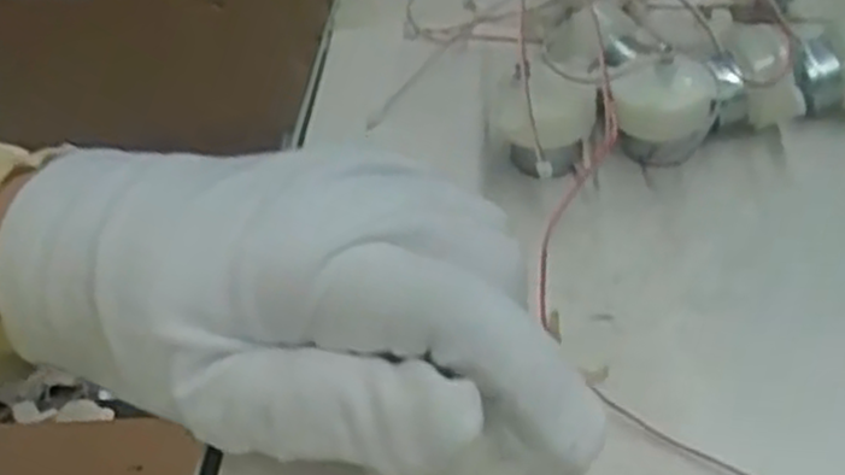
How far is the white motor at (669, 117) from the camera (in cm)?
29.5
